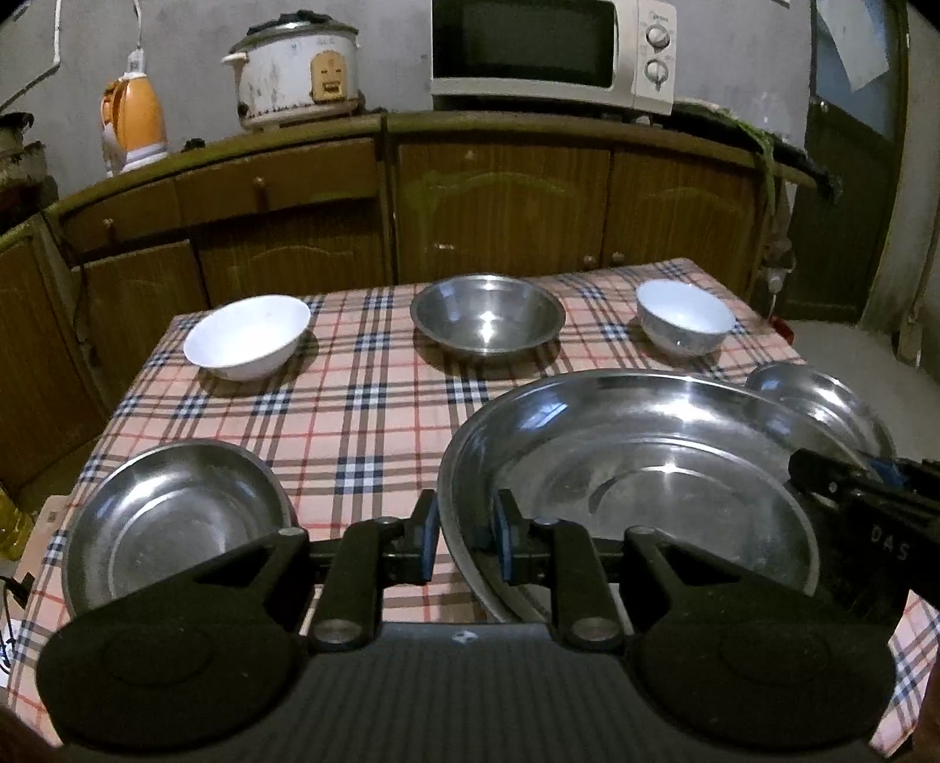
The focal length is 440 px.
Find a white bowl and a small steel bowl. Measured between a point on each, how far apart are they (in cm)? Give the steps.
White bowl: pixel (687, 335), depth ≈ 43.7 cm
Small steel bowl: pixel (477, 316), depth ≈ 51.9 cm
Difference in the image plane ≈ 23.1 cm
Depth difference = 51.9 − 43.7 = 8.2 cm
Distance = √(difference in the image plane² + depth difference²) = √(23.1² + 8.2²) = 24.5 cm
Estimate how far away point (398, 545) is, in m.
0.101
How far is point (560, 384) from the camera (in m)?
0.231
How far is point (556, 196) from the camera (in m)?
0.691
